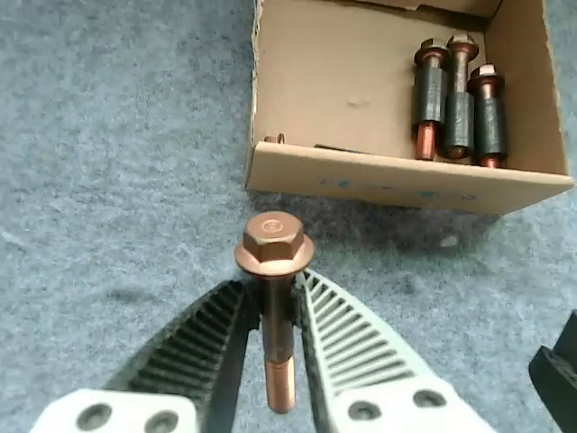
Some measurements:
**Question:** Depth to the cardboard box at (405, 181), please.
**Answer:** 0.189 m

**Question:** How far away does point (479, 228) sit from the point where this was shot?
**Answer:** 0.232 m

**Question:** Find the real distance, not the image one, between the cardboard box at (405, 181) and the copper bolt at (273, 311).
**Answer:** 0.100 m

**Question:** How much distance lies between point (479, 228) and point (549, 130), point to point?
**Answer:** 0.062 m

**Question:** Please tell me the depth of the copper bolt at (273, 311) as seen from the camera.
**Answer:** 0.121 m

